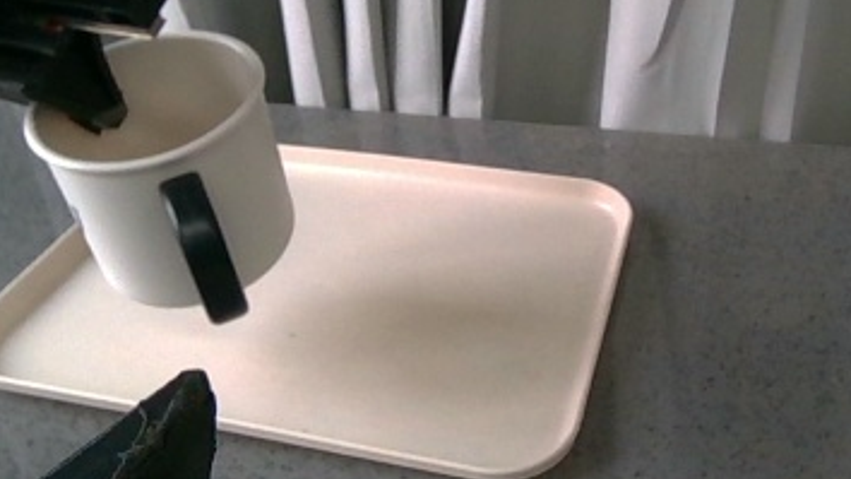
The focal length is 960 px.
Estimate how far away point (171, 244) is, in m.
0.385
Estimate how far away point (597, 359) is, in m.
0.457
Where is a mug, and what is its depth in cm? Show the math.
Location: (179, 200)
Opposite edges: (85, 233), (270, 126)
Apparent span = √((270 - 85)² + (233 - 126)²) = 214 px
Actual span ≈ 8.5 cm
Distance = focal length · actual span / apparent span = 960 · 8.5 / 214 = 38.1 cm
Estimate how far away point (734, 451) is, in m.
0.408
